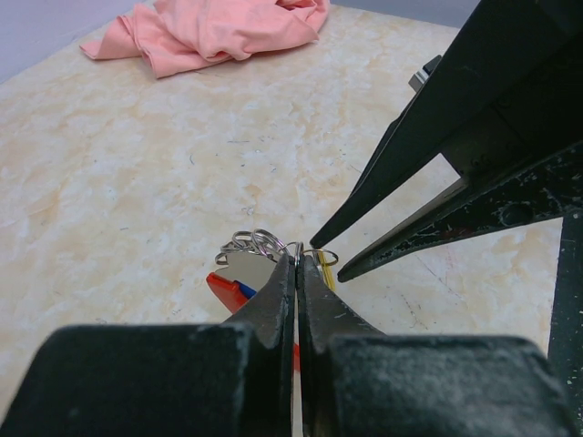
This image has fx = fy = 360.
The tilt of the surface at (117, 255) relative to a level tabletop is 0°.
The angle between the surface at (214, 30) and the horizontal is 22°.
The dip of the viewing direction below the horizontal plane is 53°.
